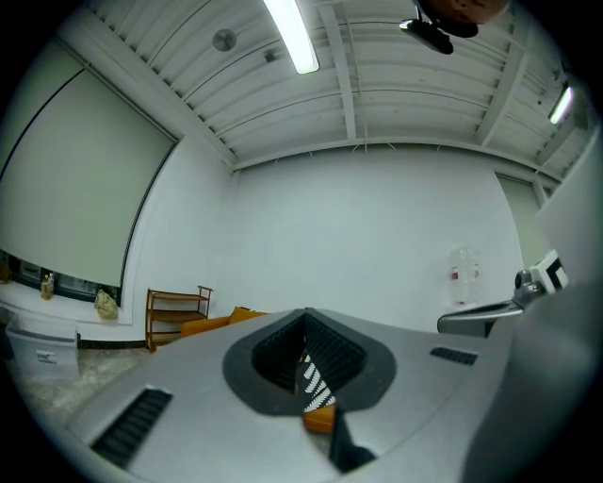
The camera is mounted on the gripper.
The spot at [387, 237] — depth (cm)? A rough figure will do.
It's 115 cm away.
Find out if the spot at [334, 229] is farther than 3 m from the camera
No.
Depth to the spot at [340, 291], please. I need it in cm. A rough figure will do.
The depth is 113 cm.
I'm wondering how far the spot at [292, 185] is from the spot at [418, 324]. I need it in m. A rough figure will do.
My estimate is 1.86 m.
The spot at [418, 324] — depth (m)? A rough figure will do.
Somewhere near 0.85 m.
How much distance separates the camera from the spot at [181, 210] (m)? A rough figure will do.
1.26 m from the camera.
